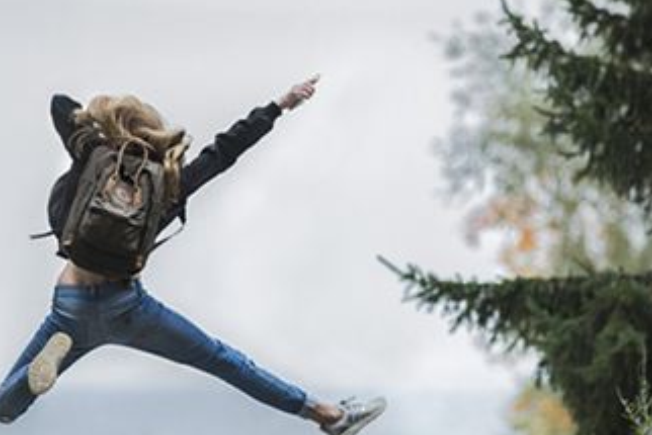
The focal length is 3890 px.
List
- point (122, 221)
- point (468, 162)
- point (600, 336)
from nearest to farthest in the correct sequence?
point (122, 221)
point (600, 336)
point (468, 162)

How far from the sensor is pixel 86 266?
1533cm

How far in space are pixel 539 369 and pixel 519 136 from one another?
20.3 m

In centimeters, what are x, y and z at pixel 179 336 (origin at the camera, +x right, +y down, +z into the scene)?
(-59, 48, 1571)

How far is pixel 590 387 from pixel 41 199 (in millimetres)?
7270

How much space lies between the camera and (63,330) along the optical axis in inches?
612

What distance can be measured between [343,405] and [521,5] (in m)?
25.8

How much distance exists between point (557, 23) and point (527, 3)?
18.7 ft

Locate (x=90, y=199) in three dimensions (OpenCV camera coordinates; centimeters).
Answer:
(-92, -7, 1518)

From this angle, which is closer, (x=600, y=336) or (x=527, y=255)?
(x=600, y=336)

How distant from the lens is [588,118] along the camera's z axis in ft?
77.5

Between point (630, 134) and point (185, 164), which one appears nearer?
point (185, 164)

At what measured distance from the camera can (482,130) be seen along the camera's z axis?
4405 centimetres

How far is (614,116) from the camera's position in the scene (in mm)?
24307

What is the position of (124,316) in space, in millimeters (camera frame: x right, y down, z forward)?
(-806, 397, 15548)

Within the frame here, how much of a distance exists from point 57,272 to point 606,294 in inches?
300

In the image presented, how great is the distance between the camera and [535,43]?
24.1m

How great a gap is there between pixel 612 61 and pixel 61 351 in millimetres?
9600

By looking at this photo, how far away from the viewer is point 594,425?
23.3 meters

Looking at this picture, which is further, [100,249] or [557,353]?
[557,353]

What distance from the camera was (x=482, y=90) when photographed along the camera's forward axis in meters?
44.5

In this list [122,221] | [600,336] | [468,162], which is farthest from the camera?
[468,162]

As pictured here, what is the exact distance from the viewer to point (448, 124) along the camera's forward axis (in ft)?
147
